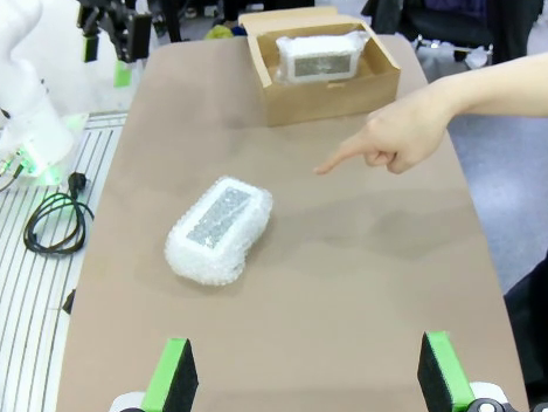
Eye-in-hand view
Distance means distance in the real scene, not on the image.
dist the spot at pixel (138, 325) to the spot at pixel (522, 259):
1595 millimetres
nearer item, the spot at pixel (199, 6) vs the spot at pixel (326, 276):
the spot at pixel (326, 276)
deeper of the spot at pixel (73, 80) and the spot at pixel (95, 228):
the spot at pixel (73, 80)
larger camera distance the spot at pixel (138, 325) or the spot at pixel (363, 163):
the spot at pixel (363, 163)
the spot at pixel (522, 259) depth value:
1559 millimetres
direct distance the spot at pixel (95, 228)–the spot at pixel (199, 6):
2514 millimetres
